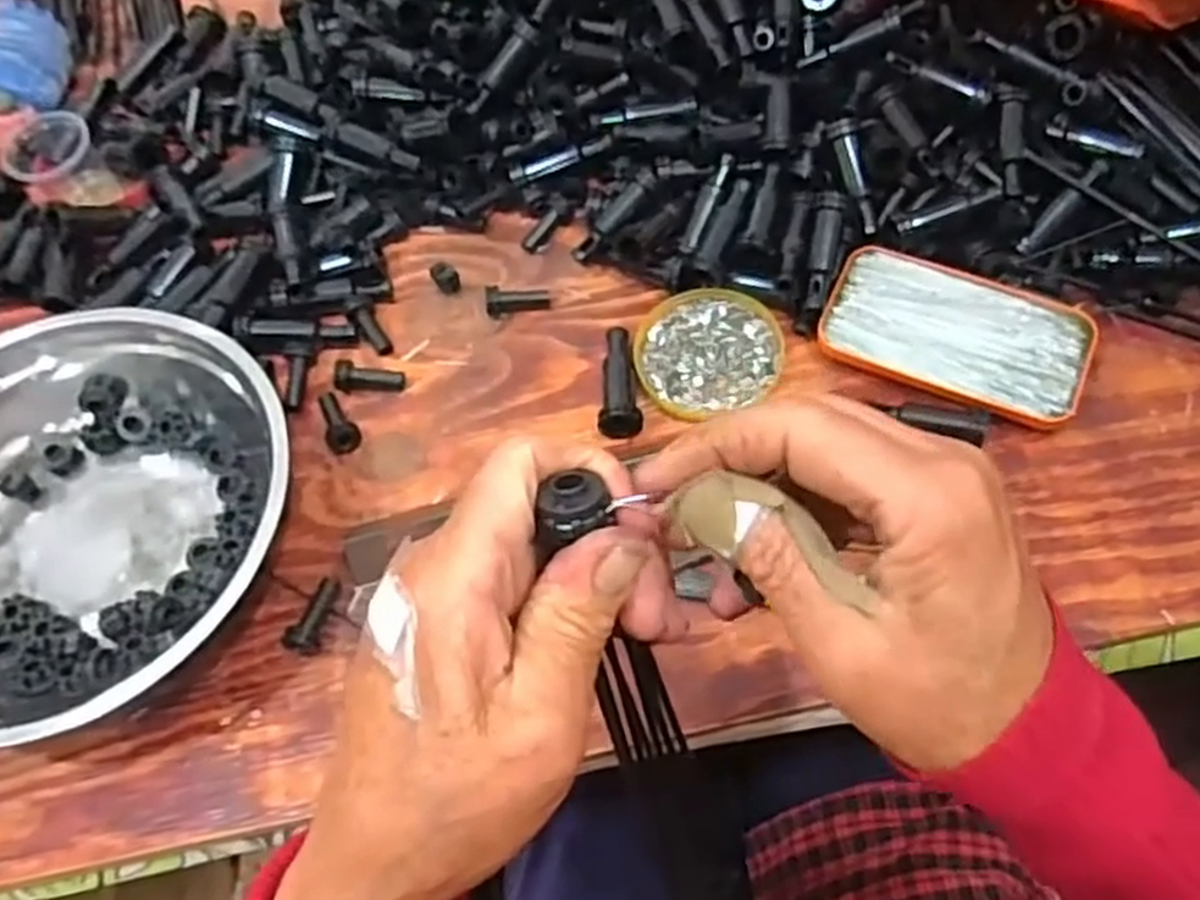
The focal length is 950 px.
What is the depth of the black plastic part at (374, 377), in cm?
54.7
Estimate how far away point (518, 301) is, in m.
0.56
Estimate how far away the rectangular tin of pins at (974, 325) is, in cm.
53.7
